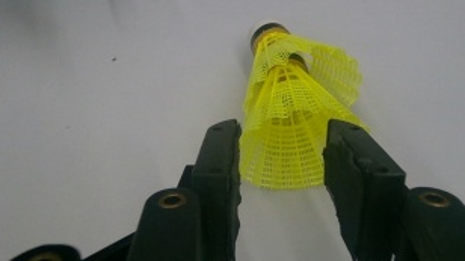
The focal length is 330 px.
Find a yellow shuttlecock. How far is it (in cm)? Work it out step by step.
Pixel: (305, 80)
Endpoints: (297, 187), (310, 41)
Span in pixels = sqrt((310 - 297)^2 + (187 - 41)^2) = 147 px
Actual span: about 7.7 cm
Distance from the camera = focal length * actual span / span in pixels = 330 * 7.7 / 147 = 17.3 cm
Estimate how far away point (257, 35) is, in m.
0.202
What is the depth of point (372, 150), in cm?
8.5
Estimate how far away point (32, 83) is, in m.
0.216
